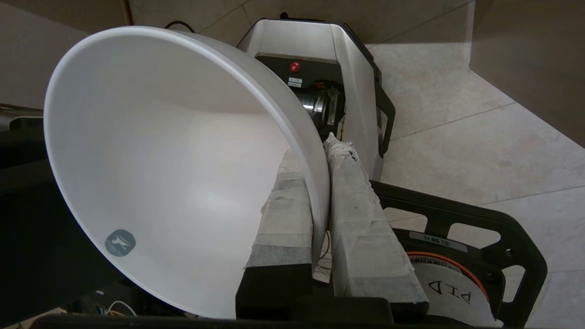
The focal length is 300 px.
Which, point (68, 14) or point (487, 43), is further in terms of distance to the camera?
point (68, 14)

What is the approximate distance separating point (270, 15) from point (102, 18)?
2.165 feet

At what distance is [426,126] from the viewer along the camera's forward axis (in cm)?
102.0

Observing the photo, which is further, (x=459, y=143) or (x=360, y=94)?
(x=459, y=143)

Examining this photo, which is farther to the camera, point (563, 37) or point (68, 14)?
point (68, 14)

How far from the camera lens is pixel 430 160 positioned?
3.479ft

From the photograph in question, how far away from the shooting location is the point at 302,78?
859 millimetres

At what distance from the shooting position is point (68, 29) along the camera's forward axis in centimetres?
101.7

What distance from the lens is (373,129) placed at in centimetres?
85.3

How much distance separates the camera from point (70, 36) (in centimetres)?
102.1

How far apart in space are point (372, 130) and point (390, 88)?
24.8 centimetres

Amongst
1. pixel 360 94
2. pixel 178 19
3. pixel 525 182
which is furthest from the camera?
pixel 178 19

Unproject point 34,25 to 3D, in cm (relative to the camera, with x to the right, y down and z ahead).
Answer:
(-83.4, -44.8, 93.1)

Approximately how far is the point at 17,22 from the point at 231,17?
65.8 centimetres

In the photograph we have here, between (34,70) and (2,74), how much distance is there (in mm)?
82

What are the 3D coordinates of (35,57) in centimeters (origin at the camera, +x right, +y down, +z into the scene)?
(-83.8, -34.7, 93.7)

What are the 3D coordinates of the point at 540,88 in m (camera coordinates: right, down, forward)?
(0.338, -0.105, 0.400)

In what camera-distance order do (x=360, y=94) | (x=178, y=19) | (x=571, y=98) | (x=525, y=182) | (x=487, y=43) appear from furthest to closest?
1. (x=178, y=19)
2. (x=525, y=182)
3. (x=360, y=94)
4. (x=487, y=43)
5. (x=571, y=98)

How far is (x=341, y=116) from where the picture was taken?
900 mm

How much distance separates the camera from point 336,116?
0.90m

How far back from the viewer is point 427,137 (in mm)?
1033

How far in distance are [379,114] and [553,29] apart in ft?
1.65

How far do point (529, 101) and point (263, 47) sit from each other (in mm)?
657
